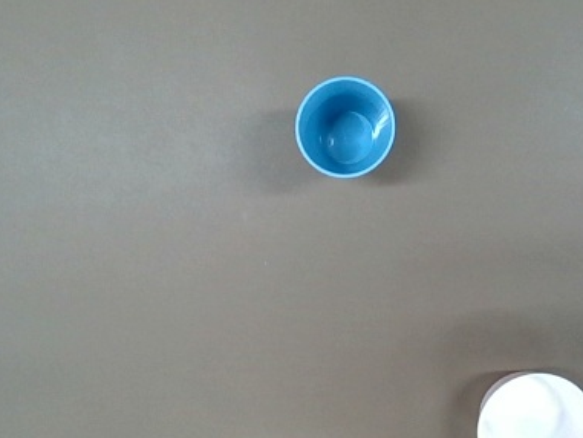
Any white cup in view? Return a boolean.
true

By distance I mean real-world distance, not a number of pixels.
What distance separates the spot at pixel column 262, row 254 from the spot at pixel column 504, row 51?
approximately 31.5 cm

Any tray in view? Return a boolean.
false

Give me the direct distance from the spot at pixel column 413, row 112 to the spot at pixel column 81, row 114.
approximately 33.6 cm

